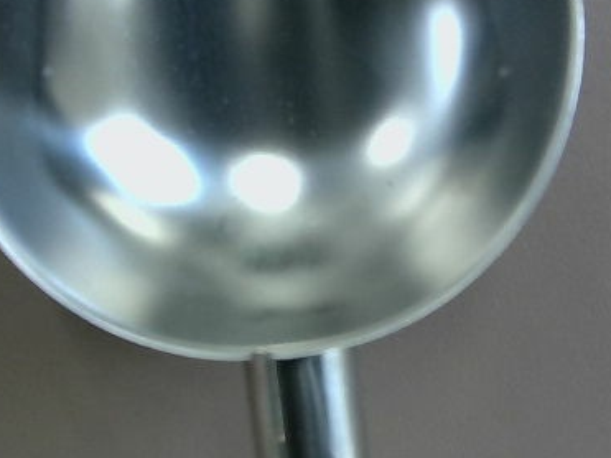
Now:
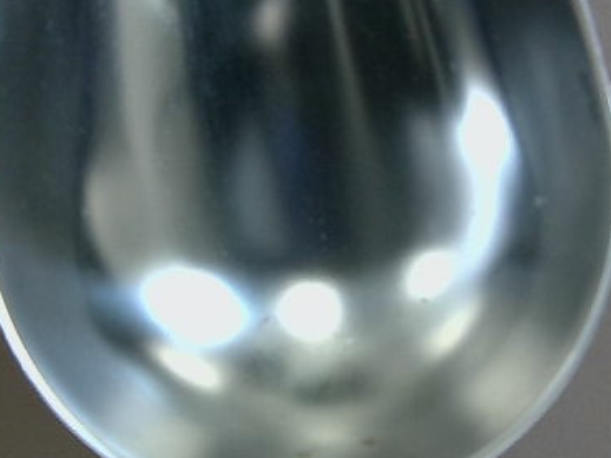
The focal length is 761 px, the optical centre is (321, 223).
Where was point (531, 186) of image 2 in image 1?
[499, 65]
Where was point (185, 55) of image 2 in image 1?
out of view
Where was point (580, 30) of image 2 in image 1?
out of view
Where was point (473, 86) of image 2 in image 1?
out of view
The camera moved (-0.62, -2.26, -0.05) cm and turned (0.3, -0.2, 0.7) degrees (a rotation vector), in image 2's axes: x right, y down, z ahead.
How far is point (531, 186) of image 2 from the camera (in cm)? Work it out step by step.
Match in image 1: (499, 65)
Lens distortion: small
Without the rotation = (499, 65) rotated by (-0.3, 0.2, -0.7) degrees = (500, 67)
Shift in y = 67 - 186 = -119 px
Pixels from centre = 67 - 223 = -156 px
Depth = (focal length * move down - pixels from centre * move ahead) / shift = (761 * (-2.26) - (-156) * (-0.05)) / (-119) = (-1719.86 - 7.8) / (-119) = -1727.66 / (-119) = 14.5 cm
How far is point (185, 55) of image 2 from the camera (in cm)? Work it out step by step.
Match in image 1: out of view, so can't triangulate
Depth by eye ≈ 13.7 cm
